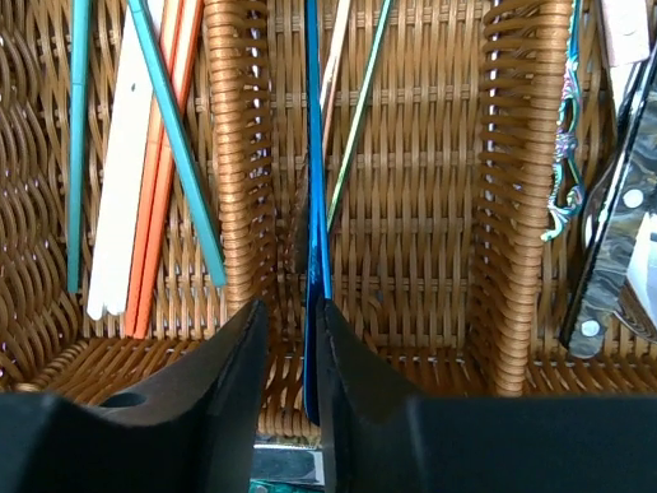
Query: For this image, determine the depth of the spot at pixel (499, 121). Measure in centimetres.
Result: Approx. 17 centimeters
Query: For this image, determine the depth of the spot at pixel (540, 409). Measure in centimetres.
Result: Approx. 3 centimeters
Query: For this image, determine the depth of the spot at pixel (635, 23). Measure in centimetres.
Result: Approx. 16 centimeters
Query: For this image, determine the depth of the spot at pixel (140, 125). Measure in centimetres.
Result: Approx. 19 centimeters
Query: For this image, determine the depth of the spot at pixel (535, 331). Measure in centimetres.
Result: Approx. 20 centimeters
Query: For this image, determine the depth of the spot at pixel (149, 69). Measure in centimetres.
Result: Approx. 18 centimeters
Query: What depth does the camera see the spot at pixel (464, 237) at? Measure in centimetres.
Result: Approx. 20 centimeters
